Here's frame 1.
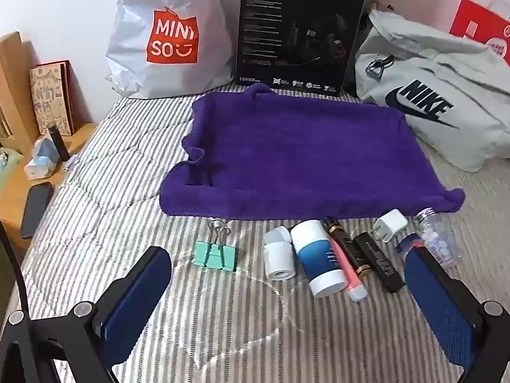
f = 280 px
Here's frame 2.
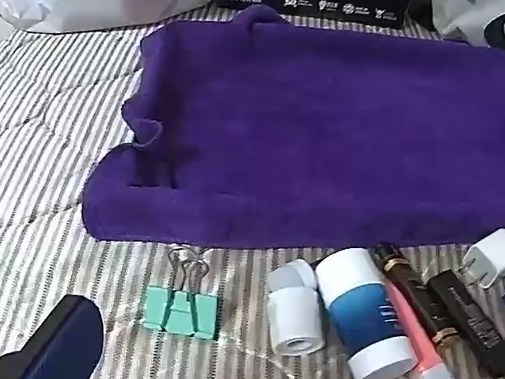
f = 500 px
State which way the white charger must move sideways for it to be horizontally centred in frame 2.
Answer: Left
